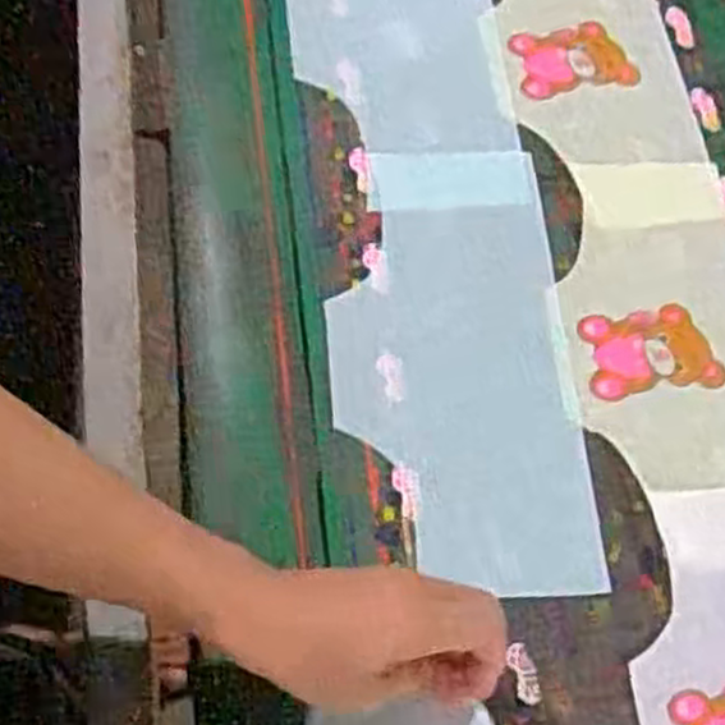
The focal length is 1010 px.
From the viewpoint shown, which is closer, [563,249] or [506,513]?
[506,513]

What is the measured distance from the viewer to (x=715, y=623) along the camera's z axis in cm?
58.8

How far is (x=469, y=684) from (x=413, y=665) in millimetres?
30

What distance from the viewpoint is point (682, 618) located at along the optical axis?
588 mm

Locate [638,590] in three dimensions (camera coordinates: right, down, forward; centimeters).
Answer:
(16.1, 13.4, 59.5)

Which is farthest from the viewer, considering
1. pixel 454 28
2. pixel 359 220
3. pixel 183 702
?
pixel 454 28

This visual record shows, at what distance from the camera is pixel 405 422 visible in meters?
0.632

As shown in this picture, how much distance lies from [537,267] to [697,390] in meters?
0.129

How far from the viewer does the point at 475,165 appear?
2.360ft

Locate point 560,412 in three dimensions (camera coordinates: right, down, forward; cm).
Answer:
(12.3, 3.2, 63.9)

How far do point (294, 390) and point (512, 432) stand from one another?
0.457ft

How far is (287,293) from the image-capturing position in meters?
0.659

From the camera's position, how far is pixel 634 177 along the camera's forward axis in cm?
72.0

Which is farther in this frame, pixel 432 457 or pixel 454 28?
pixel 454 28

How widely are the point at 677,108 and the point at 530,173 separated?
0.402 ft

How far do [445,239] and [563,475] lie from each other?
0.177 meters

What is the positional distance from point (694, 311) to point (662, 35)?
9.16 inches

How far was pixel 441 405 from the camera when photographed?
636 millimetres

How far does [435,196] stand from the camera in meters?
0.702

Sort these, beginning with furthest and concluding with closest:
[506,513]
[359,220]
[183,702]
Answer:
[359,220], [506,513], [183,702]

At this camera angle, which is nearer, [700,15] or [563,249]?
[563,249]

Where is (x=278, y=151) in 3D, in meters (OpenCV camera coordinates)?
(-0.060, -0.149, 0.721)

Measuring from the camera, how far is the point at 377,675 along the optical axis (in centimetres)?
46.8
